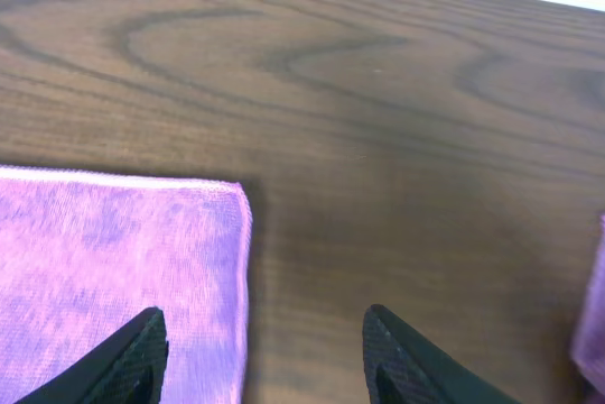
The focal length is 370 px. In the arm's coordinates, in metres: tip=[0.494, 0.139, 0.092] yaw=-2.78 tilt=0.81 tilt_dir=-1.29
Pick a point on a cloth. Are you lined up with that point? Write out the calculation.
Cloth: at (47, 250)
Going straight down, the gripper lands at: (244, 339)
Error right in the image ≈ -0.106 m
Error up in the image ≈ 0.042 m
Image right, in the arm's axes = (cos(yaw), sin(yaw)) = (cos(-2.78), sin(-2.78)) = (-0.935, -0.354)
Image up, in the arm's axes = (-sin(yaw), cos(yaw)) = (0.354, -0.935)
Move = error right × image right + error up × image up = -0.106 × (-0.935, -0.354) + 0.042 × (0.354, -0.935) = (0.114, -0.002) m
Target = tip + move = (0.494, 0.139) + (0.114, -0.002) = (0.608, 0.137) m
Distance to move = √(0.114² + (-0.002)²) = 0.114 m
Lined up (within 0.02 m)? 0.114 ≥ 0.02, so no
